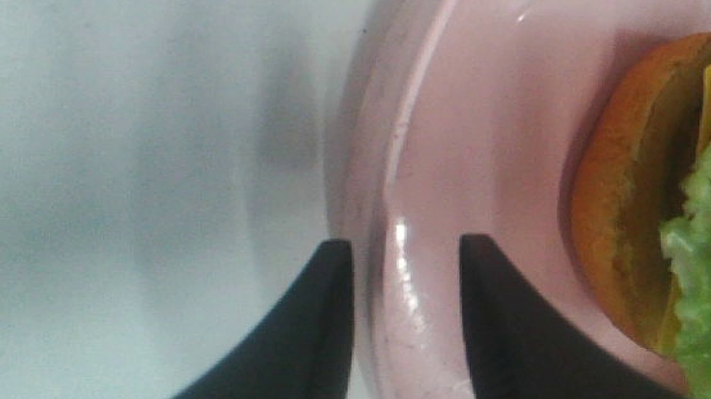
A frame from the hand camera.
Q1. Lateral shift needed to align the end effector with the burger @ (709, 241) in mm?
A1. right by 79

Q2. Distance, please: fingertips to the round pink plate @ (503, 87). (Unit: mm) Just the number.
A2. 71

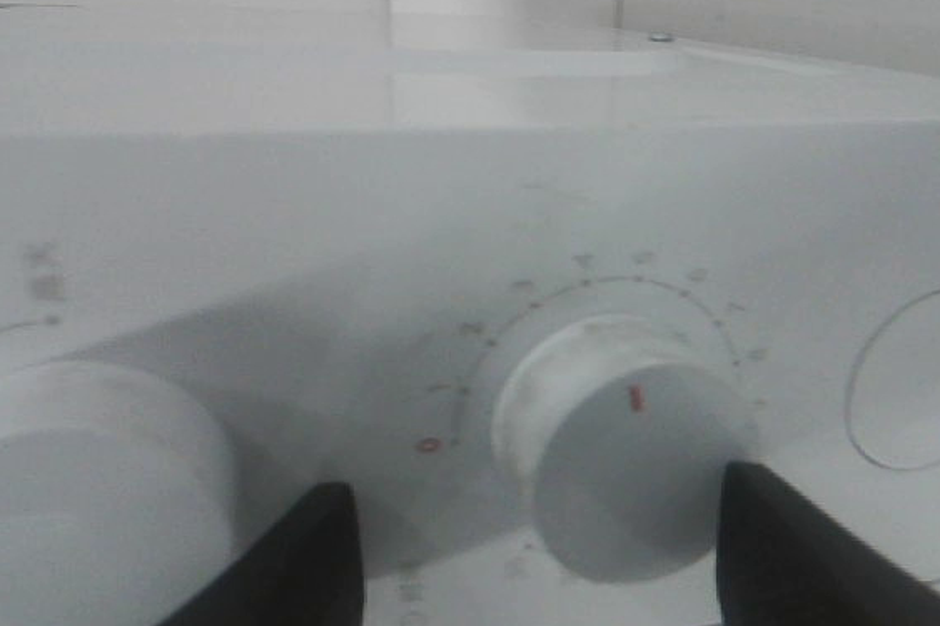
Q3. Lateral shift needed to align the end effector with the panel dial @ (626, 468) in mm?
A3. right by 15

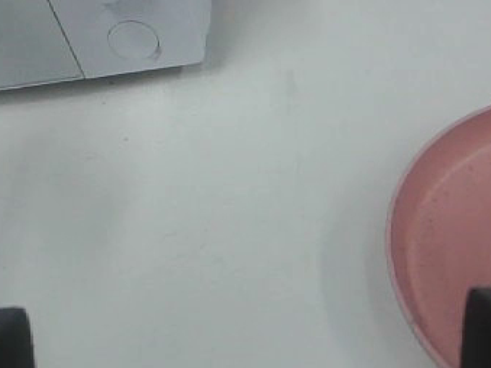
Q4. Lateral shift needed to align the end effector with the pink plate @ (481, 215) in mm?
A4. right by 145

